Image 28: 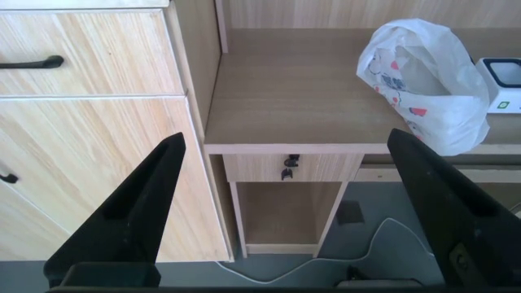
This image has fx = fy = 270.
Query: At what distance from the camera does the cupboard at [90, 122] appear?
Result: approximately 17.8 inches
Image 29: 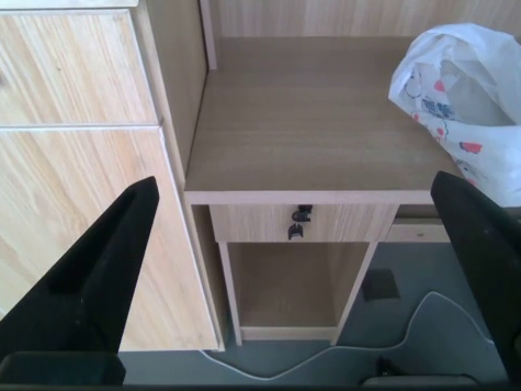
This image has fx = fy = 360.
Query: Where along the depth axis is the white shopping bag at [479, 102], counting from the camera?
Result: approximately 25.0 inches
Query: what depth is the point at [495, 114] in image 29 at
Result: approximately 23.9 inches
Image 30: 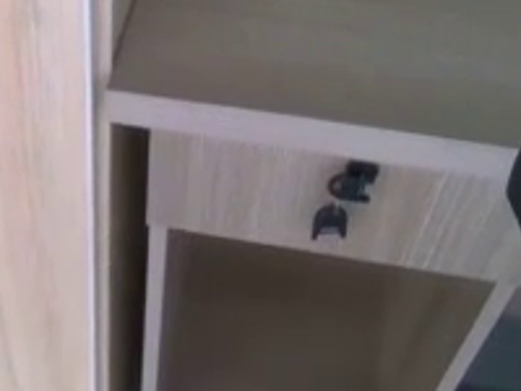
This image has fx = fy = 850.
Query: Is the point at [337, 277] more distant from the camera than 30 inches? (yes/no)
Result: yes
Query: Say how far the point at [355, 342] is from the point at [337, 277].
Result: approximately 3.9 inches
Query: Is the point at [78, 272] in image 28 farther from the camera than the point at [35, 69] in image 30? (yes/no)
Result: no
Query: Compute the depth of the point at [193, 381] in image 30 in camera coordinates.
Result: approximately 42.5 inches
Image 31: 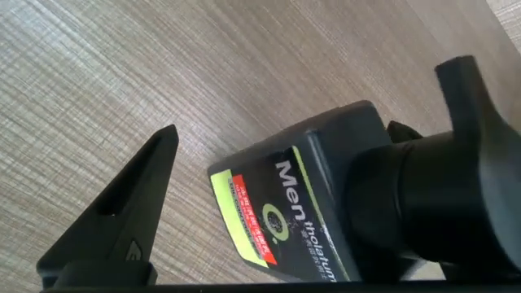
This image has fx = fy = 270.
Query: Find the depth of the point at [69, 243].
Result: approximately 2.6 inches
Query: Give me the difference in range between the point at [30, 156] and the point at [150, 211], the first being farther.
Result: approximately 1.4 inches
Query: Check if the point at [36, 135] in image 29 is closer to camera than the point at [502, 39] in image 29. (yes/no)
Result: yes
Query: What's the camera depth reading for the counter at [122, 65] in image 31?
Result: approximately 5.7 inches
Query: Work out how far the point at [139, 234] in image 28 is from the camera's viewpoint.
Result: approximately 3.3 inches
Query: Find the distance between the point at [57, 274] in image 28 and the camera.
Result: approximately 2.6 inches
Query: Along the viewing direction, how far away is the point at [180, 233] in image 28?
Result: approximately 31.6 inches
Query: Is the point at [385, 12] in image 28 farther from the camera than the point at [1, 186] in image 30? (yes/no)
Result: yes
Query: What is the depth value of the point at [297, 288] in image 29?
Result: approximately 41.0 inches
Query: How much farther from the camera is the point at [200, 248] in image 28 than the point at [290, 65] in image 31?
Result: 27.9 inches
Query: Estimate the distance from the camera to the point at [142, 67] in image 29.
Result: approximately 14.5 inches
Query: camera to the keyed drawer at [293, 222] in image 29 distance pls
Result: approximately 22.5 inches
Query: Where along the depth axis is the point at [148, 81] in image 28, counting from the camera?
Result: approximately 15.5 inches
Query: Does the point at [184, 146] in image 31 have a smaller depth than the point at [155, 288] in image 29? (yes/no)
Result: yes
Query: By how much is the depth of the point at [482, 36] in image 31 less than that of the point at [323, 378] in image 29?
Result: 28.0 inches
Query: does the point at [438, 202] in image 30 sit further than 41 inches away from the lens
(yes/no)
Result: no
